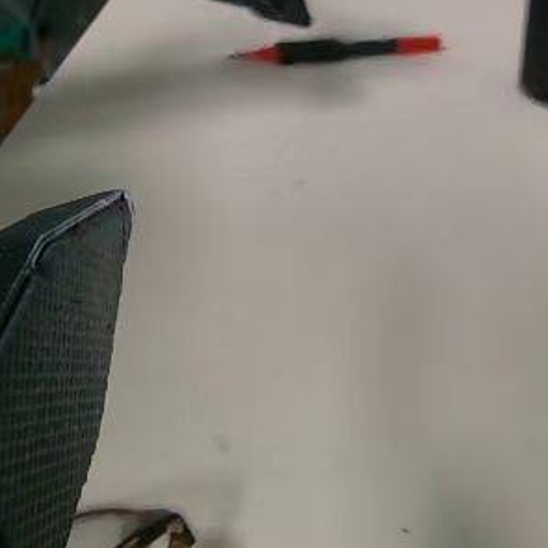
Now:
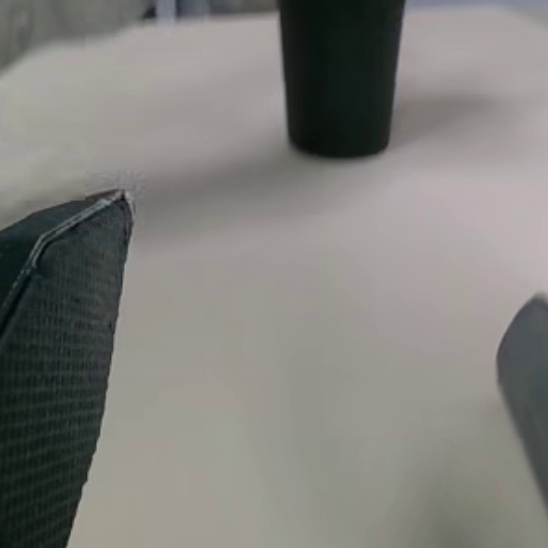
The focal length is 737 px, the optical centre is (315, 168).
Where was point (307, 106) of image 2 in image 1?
[543, 53]
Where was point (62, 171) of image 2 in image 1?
[292, 90]
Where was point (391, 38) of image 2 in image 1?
out of view
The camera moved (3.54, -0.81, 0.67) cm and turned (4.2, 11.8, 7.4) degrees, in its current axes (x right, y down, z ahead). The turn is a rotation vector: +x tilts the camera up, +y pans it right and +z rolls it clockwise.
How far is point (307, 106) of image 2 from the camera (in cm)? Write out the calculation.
Same point in image 1: (543, 53)
Lens distortion: small
Without the rotation = (543, 53) rotated by (-4.2, -11.8, -7.4) degrees = (371, 94)
Shift in x = 371 − 307 = 64 px
Pixels from centre = 371 − 315 = 56 px
Depth = (focal length × move right − pixels from centre × move ahead) / shift = (737 × 3.54 − 56 × 0.67) / 64 = (2608.98 − 37.52) / 64 = 2571.46 / 64 = 40.2 cm
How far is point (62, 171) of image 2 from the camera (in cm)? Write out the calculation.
Same point in image 1: (292, 90)
Lens distortion: small
Without the rotation = (292, 90) rotated by (-4.2, -11.8, -7.4) degrees = (131, 157)
Shift in x = 131 − 62 = 69 px
Pixels from centre = 131 − 315 = -184 px
Depth = (focal length × move right − pixels from centre × move ahead) / shift = (737 × 3.54 − (-184) × 0.67) / 69 = (2608.98 − (-123.28)) / 69 = 2732.26 / 69 = 39.6 cm
